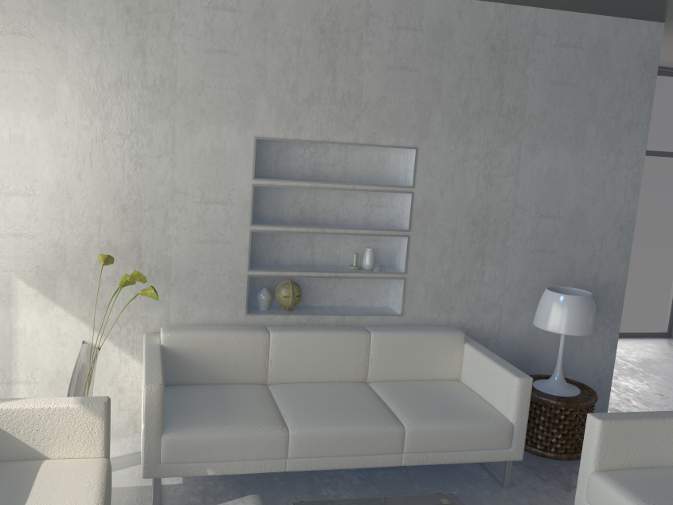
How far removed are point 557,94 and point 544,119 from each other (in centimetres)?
16

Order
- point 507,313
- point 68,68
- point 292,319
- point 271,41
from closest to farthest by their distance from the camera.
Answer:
point 68,68, point 271,41, point 292,319, point 507,313

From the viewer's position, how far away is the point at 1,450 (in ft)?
8.89

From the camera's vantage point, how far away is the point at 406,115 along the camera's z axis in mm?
3982

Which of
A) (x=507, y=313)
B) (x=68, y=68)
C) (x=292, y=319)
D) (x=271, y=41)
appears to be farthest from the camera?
(x=507, y=313)

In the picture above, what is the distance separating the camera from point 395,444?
11.1ft

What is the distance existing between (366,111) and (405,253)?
0.85m

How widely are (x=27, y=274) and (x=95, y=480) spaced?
1423 mm

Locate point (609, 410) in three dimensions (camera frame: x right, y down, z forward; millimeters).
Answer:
(1850, 1072, 4842)

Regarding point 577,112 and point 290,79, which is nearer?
point 290,79

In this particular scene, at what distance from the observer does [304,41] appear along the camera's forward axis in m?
3.76

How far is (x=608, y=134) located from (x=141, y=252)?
284 centimetres

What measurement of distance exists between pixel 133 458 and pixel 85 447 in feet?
2.80

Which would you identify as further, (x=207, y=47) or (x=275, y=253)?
(x=275, y=253)

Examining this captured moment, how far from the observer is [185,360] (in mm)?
3647

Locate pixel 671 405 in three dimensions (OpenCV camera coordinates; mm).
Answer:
(2353, 1078, 5034)

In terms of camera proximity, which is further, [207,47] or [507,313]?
[507,313]

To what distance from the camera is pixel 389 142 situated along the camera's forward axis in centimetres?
398

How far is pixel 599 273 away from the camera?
4494 mm

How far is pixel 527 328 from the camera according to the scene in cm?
443

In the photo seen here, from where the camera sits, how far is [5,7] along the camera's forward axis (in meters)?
3.36

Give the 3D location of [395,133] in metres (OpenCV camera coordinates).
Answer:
(0.33, -0.67, 3.98)

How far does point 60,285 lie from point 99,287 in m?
0.19
